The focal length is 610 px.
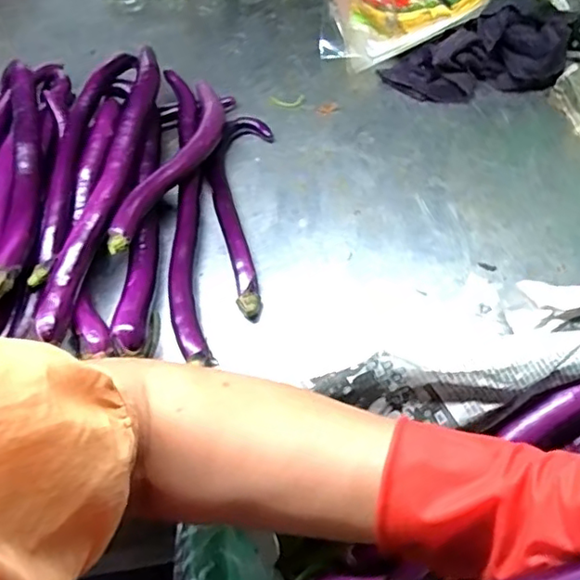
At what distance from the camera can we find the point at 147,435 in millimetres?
309

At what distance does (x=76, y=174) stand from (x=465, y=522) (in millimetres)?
504

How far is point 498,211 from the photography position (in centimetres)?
61.8

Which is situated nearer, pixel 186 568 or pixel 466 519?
pixel 466 519

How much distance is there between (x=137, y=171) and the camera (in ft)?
2.036

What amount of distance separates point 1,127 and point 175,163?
0.669 feet

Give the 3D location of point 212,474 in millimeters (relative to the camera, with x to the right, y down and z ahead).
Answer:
(-37, 89, 305)

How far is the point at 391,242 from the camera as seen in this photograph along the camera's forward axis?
0.612m

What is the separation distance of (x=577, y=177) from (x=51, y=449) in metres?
0.586

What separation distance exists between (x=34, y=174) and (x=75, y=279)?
0.408 ft

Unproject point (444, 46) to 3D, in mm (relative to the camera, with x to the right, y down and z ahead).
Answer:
(187, -294, 699)

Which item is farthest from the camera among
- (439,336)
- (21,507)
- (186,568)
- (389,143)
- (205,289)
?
(389,143)

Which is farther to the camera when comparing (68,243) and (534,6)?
(534,6)

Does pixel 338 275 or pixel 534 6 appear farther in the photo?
pixel 534 6

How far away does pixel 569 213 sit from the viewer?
604 millimetres

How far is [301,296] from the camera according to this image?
1.979 feet

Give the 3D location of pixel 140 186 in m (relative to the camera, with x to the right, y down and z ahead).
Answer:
(-0.149, -0.104, 0.610)

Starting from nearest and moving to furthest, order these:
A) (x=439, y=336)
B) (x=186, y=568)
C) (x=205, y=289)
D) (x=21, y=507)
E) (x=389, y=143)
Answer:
(x=21, y=507), (x=186, y=568), (x=439, y=336), (x=205, y=289), (x=389, y=143)

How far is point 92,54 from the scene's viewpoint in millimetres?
834

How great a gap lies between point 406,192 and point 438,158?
6.4cm

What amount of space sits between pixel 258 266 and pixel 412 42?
361mm

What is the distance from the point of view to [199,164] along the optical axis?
2.123ft

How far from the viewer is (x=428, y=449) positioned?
11.73 inches
